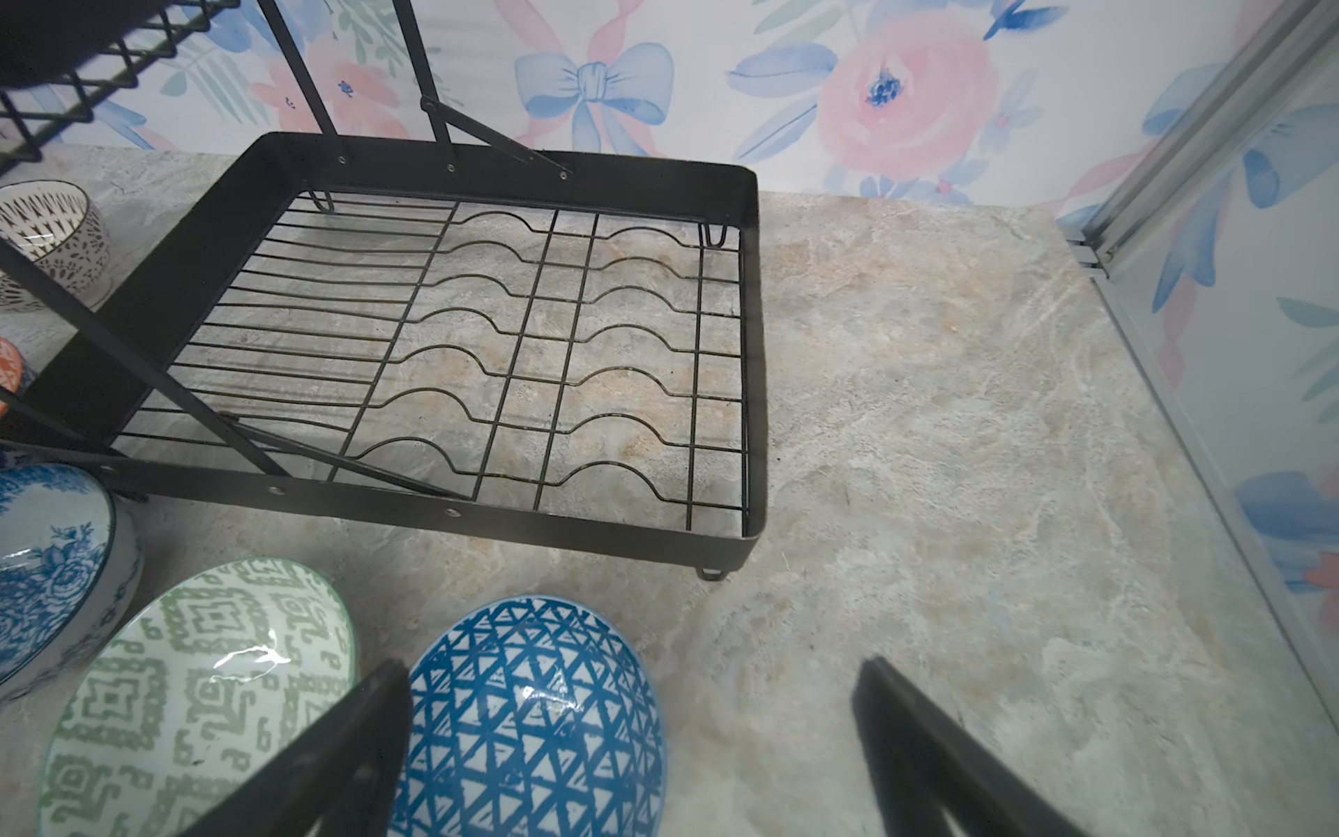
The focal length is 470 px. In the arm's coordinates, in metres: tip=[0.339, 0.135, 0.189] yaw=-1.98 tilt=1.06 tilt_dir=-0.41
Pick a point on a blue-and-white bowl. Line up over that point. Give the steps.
Blue-and-white bowl: at (537, 739)
Where the gripper would land: (629, 722)
Error right in the image ~ -0.035 m
Error up in the image ~ -0.005 m
Image right, in the arm's axes = (cos(yaw), sin(yaw)) = (cos(-1.98), sin(-1.98)) = (-0.398, -0.917)
Image up, in the arm's axes = (-sin(yaw), cos(yaw)) = (0.917, -0.398)
Move = error right * image right + error up * image up = -0.035 * (-0.398, -0.917) + (-0.005) * (0.917, -0.398) = (0.009, 0.034) m
New position = tip + move = (0.339, 0.135) + (0.009, 0.034) = (0.348, 0.169) m
Distance to move = sqrt(0.009**2 + 0.034**2) = 0.035 m
Already lined up (within 0.02 m)? 0.035 >= 0.02, so no
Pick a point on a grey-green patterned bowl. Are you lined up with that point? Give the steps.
Grey-green patterned bowl: at (230, 664)
Where the gripper would land: (629, 722)
Error right in the image ~ -0.207 m
Error up in the image ~ 0.028 m
Image right, in the arm's axes = (cos(yaw), sin(yaw)) = (cos(-1.98), sin(-1.98)) = (-0.398, -0.917)
Image up, in the arm's axes = (-sin(yaw), cos(yaw)) = (0.917, -0.398)
Move = error right * image right + error up * image up = -0.207 * (-0.398, -0.917) + 0.028 * (0.917, -0.398) = (0.108, 0.179) m
New position = tip + move = (0.339, 0.135) + (0.108, 0.179) = (0.447, 0.314) m
Distance to move = sqrt(0.108**2 + 0.179**2) = 0.209 m
Lined up (within 0.02 m)? 0.209 >= 0.02, so no
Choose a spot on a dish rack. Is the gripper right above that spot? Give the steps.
Dish rack: at (439, 335)
Where the gripper would land: (629, 722)
Error right in the image ~ -0.147 m
Error up in the image ~ 0.245 m
Image right, in the arm's axes = (cos(yaw), sin(yaw)) = (cos(-1.98), sin(-1.98)) = (-0.398, -0.917)
Image up, in the arm's axes = (-sin(yaw), cos(yaw)) = (0.917, -0.398)
Move = error right * image right + error up * image up = -0.147 * (-0.398, -0.917) + 0.245 * (0.917, -0.398) = (0.283, 0.037) m
New position = tip + move = (0.339, 0.135) + (0.283, 0.037) = (0.622, 0.172) m
Distance to move = sqrt(0.283**2 + 0.037**2) = 0.285 m
Lined up (within 0.02 m)? 0.285 >= 0.02, so no
